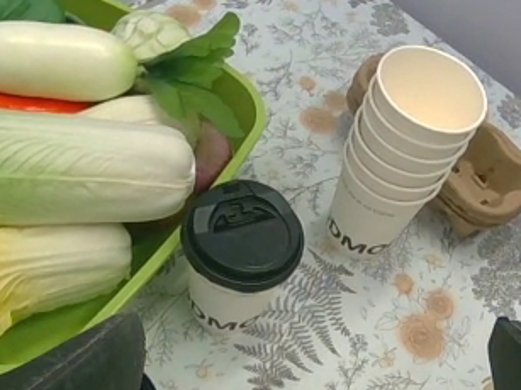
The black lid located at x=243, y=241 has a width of 0.09m.
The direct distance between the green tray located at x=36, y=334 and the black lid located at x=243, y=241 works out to 0.18m.
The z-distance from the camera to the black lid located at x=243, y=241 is 0.48m.
